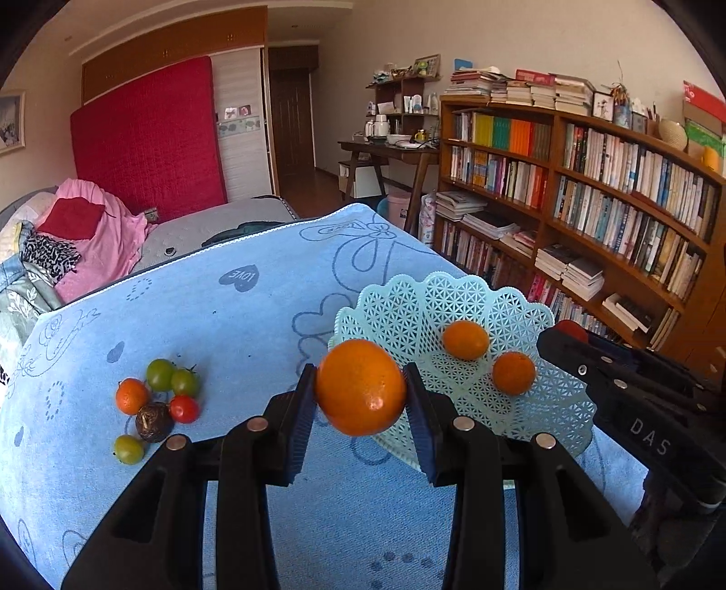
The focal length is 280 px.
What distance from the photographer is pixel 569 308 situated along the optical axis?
1.10 m

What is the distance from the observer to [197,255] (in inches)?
18.49

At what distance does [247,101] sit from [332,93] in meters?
1.63

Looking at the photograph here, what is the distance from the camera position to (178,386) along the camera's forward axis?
20.9cm

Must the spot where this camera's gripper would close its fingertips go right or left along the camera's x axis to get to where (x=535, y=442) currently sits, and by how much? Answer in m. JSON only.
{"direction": "right", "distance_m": 0.053}

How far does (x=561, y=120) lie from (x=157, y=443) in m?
1.52

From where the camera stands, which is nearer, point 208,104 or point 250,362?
point 250,362

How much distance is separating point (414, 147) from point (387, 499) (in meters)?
1.84

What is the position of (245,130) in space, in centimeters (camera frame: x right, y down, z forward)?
(-134.1, -198.1, 264.1)

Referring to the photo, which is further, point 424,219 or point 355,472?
point 424,219

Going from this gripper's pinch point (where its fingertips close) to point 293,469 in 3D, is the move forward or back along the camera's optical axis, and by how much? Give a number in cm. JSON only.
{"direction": "back", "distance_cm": 6.0}

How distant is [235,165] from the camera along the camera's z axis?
2.74 metres

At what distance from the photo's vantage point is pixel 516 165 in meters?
1.19

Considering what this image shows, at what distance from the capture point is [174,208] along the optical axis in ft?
7.78

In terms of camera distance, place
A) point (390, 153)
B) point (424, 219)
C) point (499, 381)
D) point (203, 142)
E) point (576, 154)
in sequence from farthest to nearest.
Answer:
point (203, 142), point (424, 219), point (390, 153), point (576, 154), point (499, 381)

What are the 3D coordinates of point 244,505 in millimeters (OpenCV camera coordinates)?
(-26, 46, 46)

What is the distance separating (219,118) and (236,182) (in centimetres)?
83.9

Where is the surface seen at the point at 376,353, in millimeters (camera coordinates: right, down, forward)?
(6, 22, 110)

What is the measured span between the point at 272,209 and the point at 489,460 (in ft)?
6.38

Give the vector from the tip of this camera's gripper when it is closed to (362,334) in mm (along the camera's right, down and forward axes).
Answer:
(2, -6, 100)

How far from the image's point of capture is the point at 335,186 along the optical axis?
3776 millimetres

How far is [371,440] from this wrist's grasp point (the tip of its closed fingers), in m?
0.10

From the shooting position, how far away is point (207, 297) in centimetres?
35.2

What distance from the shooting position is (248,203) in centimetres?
195.0

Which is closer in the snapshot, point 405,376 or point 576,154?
point 405,376

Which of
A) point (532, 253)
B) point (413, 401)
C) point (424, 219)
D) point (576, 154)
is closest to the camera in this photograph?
point (413, 401)

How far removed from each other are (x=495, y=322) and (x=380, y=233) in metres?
0.28
